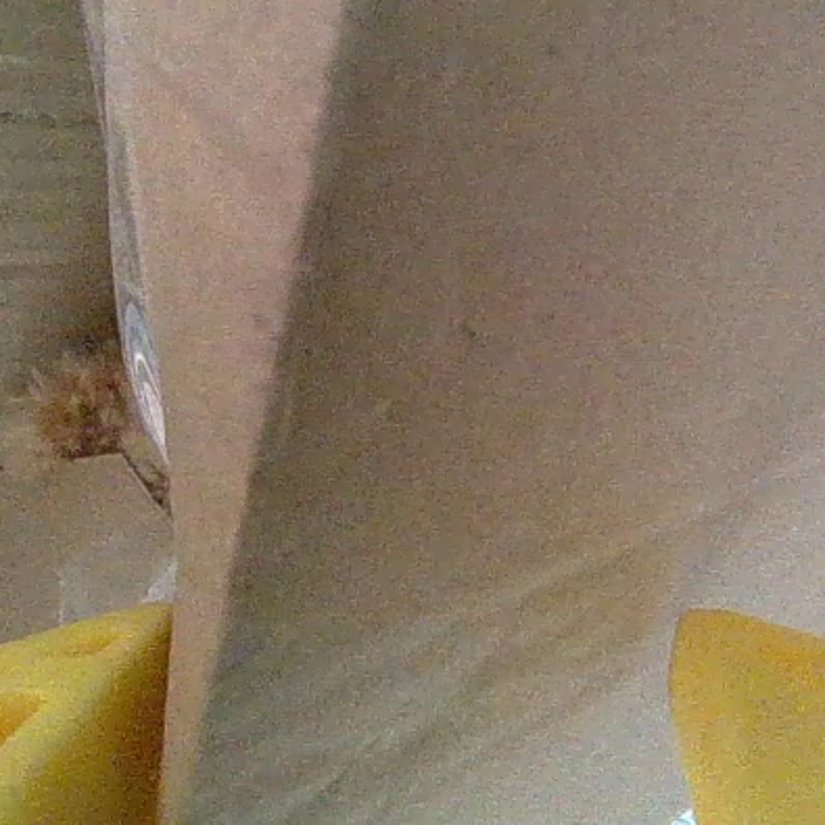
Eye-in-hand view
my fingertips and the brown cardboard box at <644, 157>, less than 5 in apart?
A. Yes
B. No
A
